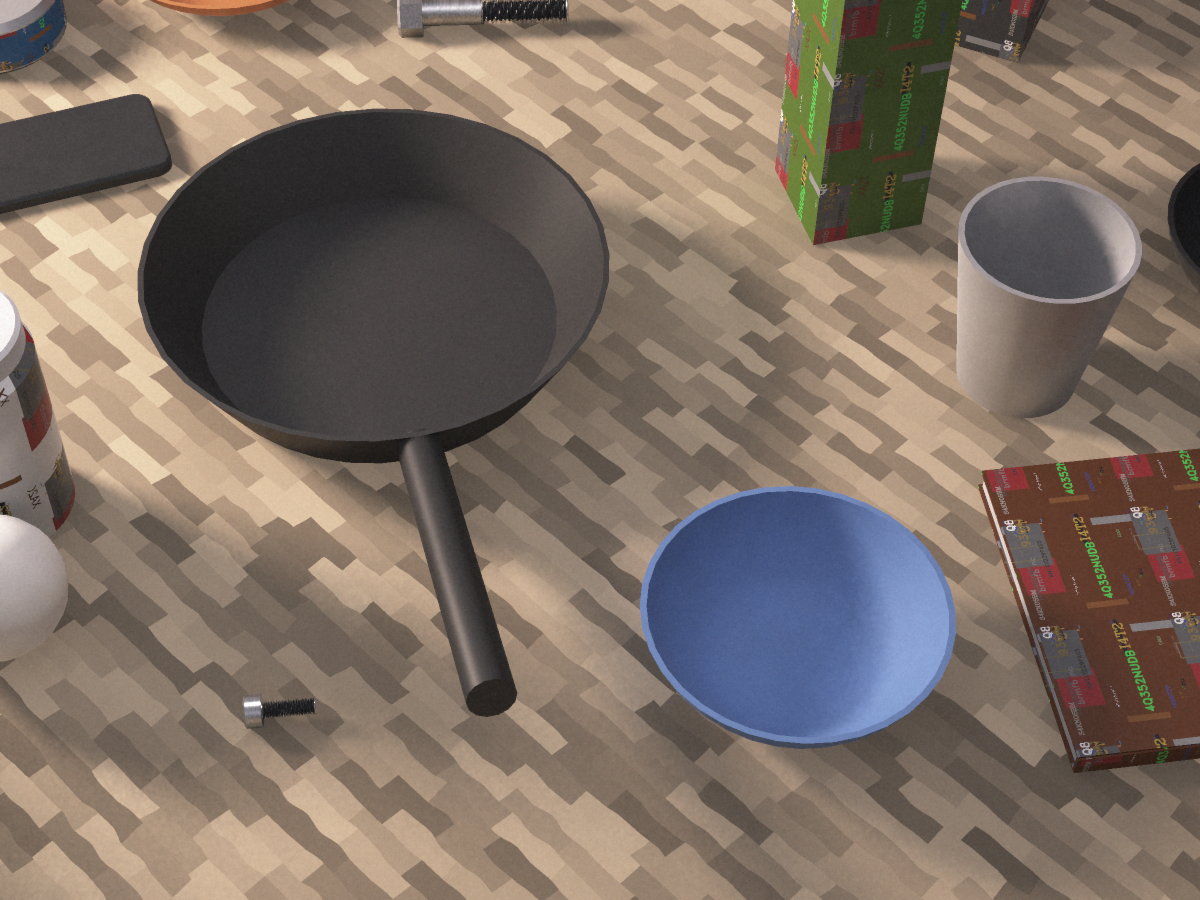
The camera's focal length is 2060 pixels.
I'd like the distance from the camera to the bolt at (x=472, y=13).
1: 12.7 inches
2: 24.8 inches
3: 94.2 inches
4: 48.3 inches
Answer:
4
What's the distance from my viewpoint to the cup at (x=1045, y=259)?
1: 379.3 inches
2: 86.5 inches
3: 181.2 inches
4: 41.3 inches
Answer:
4
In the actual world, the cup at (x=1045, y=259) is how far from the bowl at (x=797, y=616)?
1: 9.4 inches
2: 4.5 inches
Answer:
1
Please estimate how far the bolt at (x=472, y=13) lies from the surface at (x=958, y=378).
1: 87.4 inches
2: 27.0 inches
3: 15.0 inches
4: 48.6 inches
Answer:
3
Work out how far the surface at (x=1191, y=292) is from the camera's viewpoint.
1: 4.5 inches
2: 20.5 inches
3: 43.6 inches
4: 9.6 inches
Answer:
3
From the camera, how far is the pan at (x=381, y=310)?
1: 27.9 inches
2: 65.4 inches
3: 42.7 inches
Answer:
3
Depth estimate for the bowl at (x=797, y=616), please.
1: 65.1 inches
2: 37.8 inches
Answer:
2
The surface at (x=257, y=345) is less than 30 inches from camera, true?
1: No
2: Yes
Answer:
1
